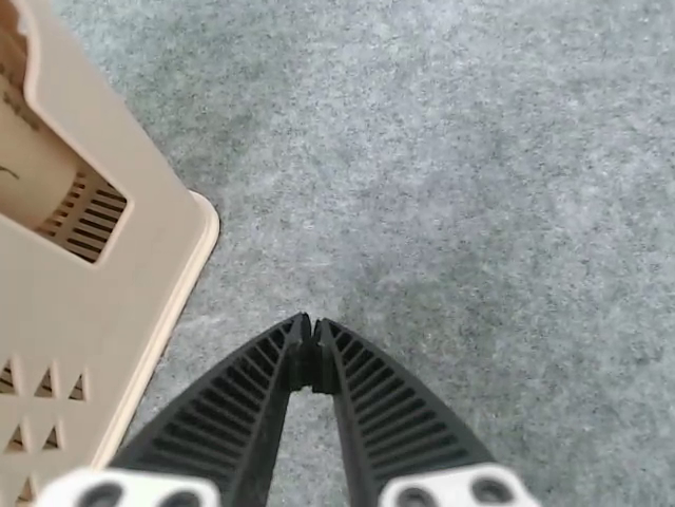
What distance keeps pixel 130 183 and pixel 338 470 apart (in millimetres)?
116

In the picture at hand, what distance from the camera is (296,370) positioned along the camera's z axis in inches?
4.64

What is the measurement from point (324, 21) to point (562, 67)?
11.5cm

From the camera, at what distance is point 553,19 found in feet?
0.74

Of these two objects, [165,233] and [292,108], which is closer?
[165,233]

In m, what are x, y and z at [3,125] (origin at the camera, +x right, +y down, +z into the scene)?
(-0.074, -0.028, 0.102)

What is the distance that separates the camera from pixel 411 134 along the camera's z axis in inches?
8.27

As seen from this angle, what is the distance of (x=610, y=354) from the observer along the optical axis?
17.0 cm

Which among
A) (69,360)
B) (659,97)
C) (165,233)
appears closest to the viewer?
(69,360)

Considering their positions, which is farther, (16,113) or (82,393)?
(82,393)

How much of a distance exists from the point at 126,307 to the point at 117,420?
4.5 centimetres

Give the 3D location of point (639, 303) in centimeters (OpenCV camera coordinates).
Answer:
(10.7, 1.8, 17.5)

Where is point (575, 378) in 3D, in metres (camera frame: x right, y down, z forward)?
(0.080, 0.044, 0.168)

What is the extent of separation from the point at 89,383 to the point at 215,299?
5.4 cm

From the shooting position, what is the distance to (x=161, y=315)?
183 millimetres

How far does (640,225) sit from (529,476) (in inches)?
4.08

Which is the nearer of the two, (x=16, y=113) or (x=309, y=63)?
(x=16, y=113)

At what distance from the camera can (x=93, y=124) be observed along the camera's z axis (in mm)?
121

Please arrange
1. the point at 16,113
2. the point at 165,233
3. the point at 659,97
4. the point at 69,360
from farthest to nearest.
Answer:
the point at 659,97
the point at 165,233
the point at 69,360
the point at 16,113

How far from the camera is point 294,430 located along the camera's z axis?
17.0 centimetres

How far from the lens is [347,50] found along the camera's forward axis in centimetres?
23.1

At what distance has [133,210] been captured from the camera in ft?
0.48

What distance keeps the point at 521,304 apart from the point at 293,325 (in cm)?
9.4
